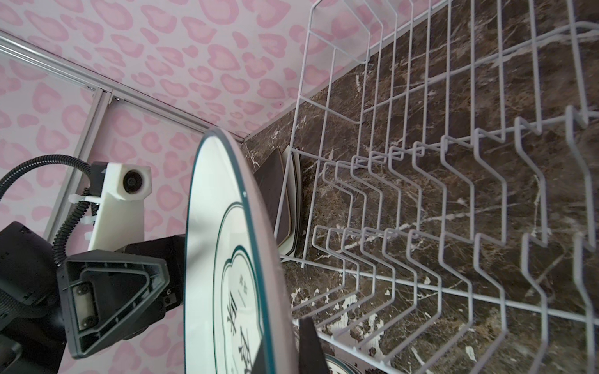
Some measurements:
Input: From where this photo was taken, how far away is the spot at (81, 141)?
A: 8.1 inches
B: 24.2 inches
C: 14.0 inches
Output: B
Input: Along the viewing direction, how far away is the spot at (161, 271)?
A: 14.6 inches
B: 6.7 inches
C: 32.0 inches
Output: B
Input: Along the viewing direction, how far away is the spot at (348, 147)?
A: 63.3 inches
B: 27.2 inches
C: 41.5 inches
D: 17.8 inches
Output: D
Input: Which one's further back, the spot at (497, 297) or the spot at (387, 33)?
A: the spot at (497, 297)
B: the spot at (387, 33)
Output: B
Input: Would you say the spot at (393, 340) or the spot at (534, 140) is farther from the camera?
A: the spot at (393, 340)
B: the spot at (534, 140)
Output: A
